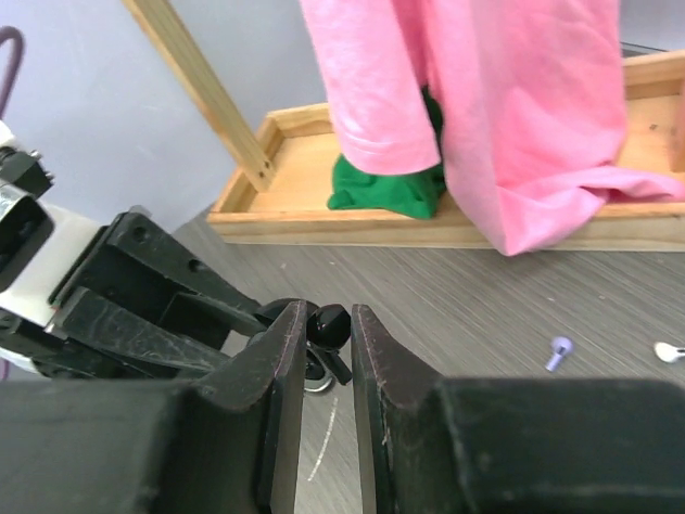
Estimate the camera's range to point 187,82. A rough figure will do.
approx. 20in
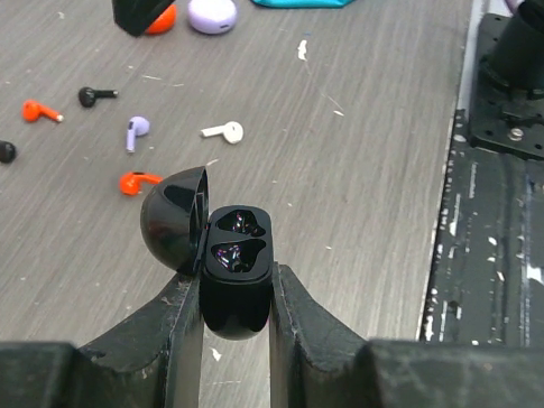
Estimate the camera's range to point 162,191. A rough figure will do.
approx. 5in
